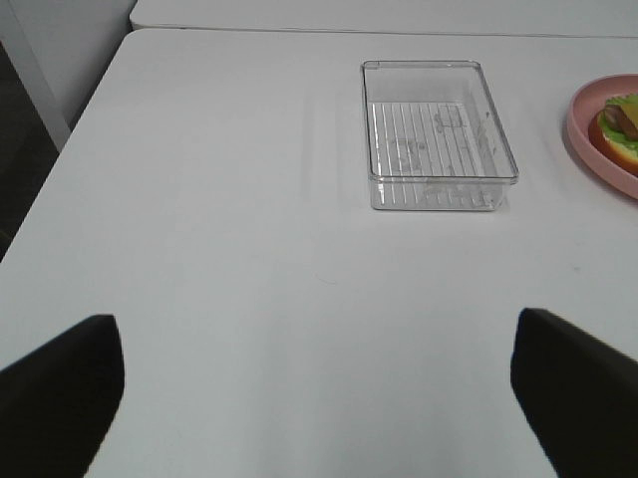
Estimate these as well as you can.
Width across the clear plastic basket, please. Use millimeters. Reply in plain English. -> Best guess: 143 millimeters.
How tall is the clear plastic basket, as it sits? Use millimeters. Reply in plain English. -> It stands 45 millimeters high.
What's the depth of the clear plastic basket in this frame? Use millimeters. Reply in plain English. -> Around 547 millimeters.
